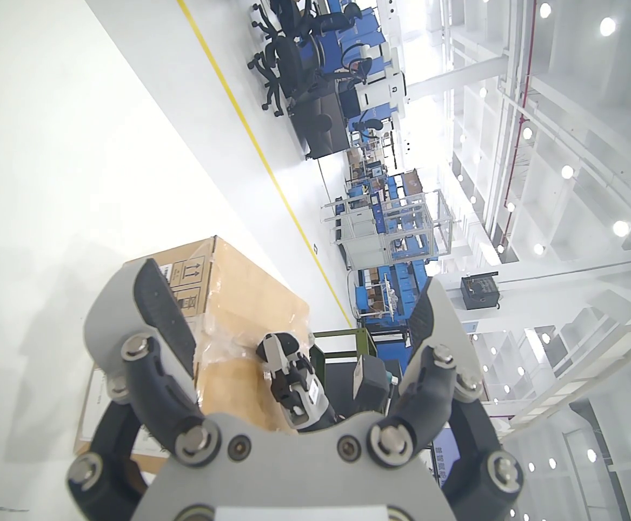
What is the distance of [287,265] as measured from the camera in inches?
99.84

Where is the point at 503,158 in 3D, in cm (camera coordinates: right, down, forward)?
(373.6, -201.7, 522.2)

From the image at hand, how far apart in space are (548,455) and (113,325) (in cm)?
791.8

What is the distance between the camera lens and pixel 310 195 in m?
3.595

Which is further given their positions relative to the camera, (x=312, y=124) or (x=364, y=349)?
(x=312, y=124)

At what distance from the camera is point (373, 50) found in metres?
3.038

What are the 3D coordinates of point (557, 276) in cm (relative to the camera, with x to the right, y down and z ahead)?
(434.1, 28.9, 465.1)

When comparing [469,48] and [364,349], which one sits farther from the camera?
[469,48]

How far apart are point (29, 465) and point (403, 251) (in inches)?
196.18

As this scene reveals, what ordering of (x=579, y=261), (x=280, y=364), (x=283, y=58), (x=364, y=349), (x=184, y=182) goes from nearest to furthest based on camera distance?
(x=280, y=364)
(x=184, y=182)
(x=364, y=349)
(x=283, y=58)
(x=579, y=261)

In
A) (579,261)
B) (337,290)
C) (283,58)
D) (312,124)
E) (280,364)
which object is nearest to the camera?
(280,364)

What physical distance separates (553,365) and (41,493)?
705.6 centimetres

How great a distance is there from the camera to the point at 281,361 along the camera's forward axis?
1.067ft

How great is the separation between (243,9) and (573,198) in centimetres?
565.0

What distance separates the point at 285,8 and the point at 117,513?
3.740 metres

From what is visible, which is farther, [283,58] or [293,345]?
[283,58]

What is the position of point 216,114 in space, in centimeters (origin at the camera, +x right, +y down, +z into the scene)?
(-69.9, -102.6, 176.5)

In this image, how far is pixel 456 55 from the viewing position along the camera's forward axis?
5.459m

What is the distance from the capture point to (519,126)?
15.486 ft

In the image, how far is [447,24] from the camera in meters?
5.204

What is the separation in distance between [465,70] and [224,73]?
476.5cm

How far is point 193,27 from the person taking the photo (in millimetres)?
1651

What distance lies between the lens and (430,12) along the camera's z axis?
5103mm
